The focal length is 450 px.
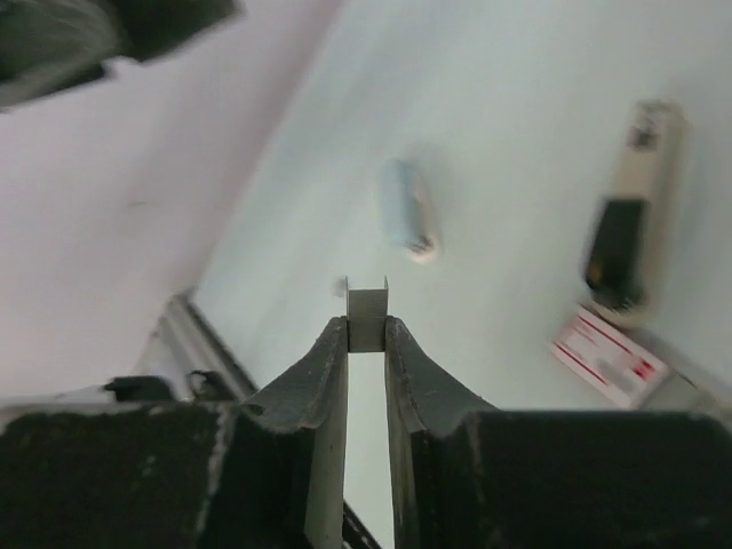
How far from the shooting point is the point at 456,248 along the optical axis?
0.409 metres

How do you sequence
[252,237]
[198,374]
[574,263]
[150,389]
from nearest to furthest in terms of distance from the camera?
[574,263] → [150,389] → [198,374] → [252,237]

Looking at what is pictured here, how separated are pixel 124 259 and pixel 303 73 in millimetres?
403

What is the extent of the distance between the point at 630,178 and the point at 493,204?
131 mm

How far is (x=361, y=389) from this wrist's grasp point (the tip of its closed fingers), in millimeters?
296

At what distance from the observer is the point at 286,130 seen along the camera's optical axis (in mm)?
697

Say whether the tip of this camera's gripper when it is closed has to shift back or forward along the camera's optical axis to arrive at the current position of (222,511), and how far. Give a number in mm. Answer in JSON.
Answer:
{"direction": "back", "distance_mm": 116}

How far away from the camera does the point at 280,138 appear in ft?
2.296

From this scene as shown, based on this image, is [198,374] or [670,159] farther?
[198,374]

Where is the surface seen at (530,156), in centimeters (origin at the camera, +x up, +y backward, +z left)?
(10.7, -39.1, -13.9)

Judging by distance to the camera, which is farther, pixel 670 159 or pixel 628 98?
pixel 628 98

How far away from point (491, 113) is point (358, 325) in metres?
0.351

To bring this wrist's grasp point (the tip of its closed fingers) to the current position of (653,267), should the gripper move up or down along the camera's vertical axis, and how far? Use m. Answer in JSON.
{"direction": "up", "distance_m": 0.024}

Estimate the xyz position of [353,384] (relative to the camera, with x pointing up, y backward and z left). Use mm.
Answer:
(-105, -440, 17)

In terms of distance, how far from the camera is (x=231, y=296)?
0.645 meters

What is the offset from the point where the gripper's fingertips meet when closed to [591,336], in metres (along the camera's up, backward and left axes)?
(-0.023, -0.146, -0.148)

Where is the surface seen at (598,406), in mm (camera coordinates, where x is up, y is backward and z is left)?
(-84, -290, -149)

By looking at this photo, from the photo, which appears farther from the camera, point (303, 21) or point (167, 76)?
point (303, 21)

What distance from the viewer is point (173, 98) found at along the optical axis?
2.036ft

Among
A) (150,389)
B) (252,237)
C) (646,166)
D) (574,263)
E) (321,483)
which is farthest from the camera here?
(252,237)

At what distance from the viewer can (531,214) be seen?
14.59 inches

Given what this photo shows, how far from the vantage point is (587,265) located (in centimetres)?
26.5

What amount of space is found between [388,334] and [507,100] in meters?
0.377

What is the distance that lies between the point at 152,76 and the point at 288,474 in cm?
68.0

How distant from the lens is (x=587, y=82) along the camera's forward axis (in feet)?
1.237

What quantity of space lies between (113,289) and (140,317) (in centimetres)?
6.7

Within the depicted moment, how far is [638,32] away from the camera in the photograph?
0.360 meters
